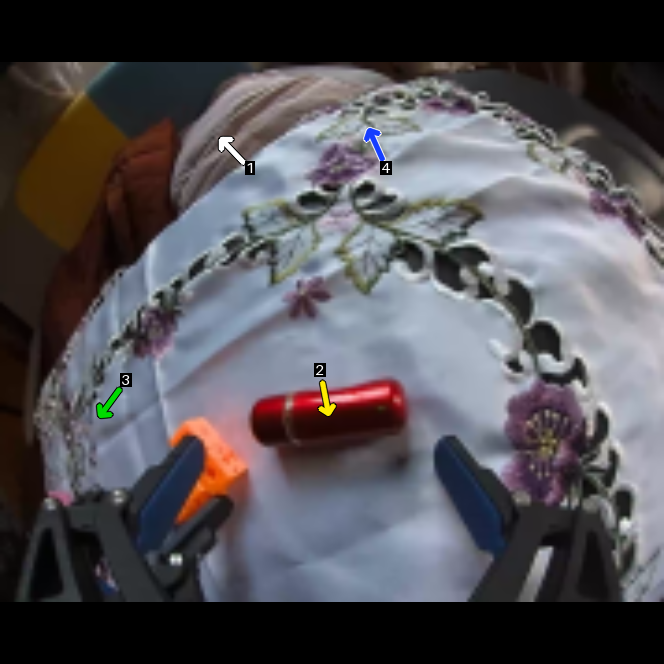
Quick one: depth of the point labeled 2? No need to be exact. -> 11 cm
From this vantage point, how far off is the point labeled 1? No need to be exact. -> 33 cm
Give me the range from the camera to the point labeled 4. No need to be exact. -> 21 cm
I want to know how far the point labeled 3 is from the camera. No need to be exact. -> 20 cm
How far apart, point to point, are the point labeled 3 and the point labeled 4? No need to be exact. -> 38 cm
